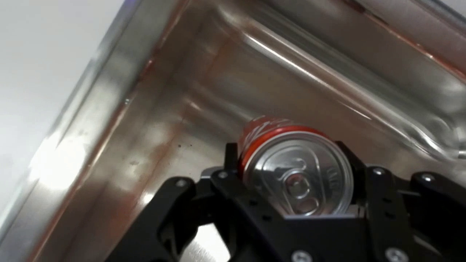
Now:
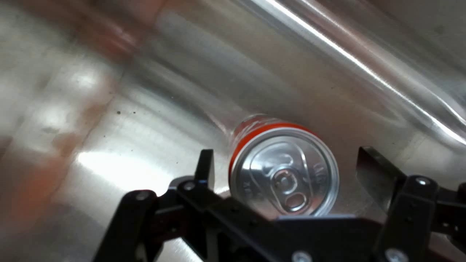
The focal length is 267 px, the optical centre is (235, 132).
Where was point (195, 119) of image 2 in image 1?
hidden
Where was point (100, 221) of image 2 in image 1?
hidden
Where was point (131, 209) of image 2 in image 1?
on the gripper
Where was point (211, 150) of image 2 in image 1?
on the gripper
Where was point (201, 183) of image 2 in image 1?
on the gripper
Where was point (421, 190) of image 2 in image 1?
on the gripper
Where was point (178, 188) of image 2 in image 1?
on the gripper
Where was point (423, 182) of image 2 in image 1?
on the gripper
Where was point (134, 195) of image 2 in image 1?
on the gripper
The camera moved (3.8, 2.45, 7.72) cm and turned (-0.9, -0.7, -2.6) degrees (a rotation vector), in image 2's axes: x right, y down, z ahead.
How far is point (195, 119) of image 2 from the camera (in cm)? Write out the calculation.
Same point in image 1: hidden, so can't triangulate
Estimated depth ~ 22.5 cm
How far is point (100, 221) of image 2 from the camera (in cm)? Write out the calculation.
Same point in image 1: hidden, so can't triangulate
Estimated depth ~ 23.3 cm
